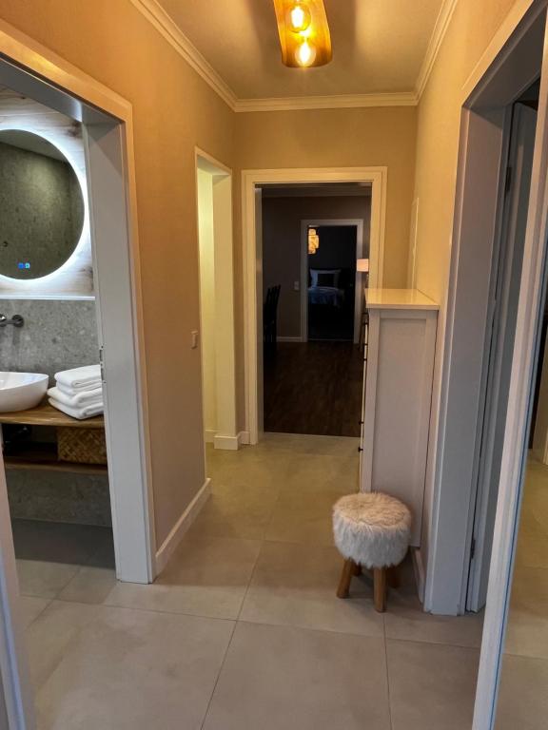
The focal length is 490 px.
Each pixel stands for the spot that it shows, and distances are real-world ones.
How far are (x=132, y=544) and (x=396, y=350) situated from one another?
1.49 metres

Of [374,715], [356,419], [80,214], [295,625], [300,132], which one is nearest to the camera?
[374,715]

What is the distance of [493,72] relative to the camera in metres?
1.34

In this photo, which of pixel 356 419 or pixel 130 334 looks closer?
pixel 130 334

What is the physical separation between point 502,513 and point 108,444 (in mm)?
1598

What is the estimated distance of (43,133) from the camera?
2438 mm

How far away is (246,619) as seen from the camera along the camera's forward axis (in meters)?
2.02

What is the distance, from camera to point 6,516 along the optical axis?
129cm

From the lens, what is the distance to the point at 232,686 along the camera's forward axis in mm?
1696

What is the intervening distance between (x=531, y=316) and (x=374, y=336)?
1.08 m

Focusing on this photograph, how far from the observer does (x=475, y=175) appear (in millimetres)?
1654

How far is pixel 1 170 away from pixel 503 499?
106 inches

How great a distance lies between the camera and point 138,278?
6.59 ft

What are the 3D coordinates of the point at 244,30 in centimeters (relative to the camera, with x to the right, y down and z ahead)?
(-14, -159, 230)

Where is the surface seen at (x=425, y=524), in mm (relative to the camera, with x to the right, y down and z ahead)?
(674, 708, 2158)

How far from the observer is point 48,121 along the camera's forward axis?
242 centimetres

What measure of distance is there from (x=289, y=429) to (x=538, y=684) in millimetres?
3209

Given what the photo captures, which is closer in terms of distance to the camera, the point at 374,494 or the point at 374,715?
the point at 374,715

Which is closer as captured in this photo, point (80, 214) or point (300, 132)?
point (80, 214)

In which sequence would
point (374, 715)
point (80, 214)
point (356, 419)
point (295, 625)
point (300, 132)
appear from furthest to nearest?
1. point (356, 419)
2. point (300, 132)
3. point (80, 214)
4. point (295, 625)
5. point (374, 715)

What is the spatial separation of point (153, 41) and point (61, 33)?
2.48 feet

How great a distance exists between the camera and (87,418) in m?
2.28

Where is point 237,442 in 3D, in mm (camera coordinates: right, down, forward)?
(-289, 611, 3826)
